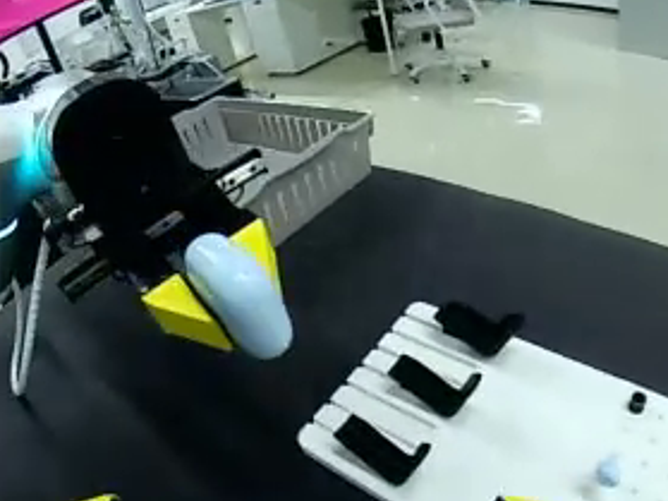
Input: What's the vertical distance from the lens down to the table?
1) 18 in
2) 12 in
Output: 2
